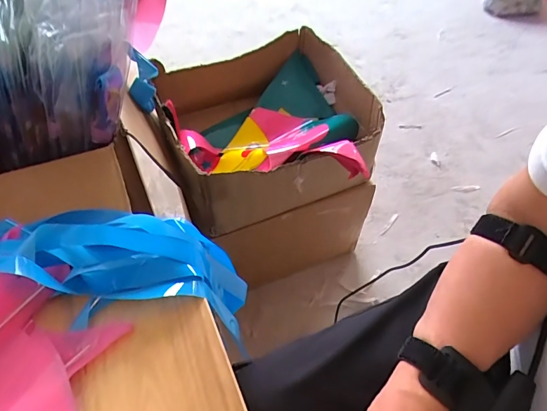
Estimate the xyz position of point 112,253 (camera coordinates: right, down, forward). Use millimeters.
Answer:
(-168, 49, 408)

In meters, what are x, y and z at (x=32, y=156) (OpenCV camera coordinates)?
(-0.355, -0.072, 0.578)

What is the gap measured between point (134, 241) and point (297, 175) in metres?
0.361

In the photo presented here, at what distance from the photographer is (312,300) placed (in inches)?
38.45

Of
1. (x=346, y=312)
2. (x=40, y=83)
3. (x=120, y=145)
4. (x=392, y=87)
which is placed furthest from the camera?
(x=392, y=87)

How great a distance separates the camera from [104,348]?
38.1 centimetres

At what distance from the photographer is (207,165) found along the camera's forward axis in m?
0.848

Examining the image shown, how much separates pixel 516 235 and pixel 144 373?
34.3cm

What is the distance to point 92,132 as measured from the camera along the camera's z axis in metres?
0.567

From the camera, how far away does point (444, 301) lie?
1.009 ft

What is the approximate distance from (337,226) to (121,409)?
0.647 metres

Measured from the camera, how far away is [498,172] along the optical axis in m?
1.254

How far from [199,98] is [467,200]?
827mm

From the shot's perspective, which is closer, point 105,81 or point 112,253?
point 112,253

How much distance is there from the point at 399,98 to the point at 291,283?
85.1 cm

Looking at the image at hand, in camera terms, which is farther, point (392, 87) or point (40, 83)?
point (392, 87)

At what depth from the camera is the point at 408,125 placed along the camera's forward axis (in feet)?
4.406

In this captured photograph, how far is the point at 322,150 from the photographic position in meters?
0.681

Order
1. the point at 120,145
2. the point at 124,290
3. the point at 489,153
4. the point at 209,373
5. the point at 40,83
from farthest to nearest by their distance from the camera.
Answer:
the point at 489,153, the point at 120,145, the point at 40,83, the point at 124,290, the point at 209,373

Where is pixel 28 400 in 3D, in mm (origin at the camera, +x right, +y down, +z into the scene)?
(-219, 174, 351)

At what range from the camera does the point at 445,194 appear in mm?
1171

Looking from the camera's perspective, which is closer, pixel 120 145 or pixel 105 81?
pixel 105 81

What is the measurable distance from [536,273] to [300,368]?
219 mm
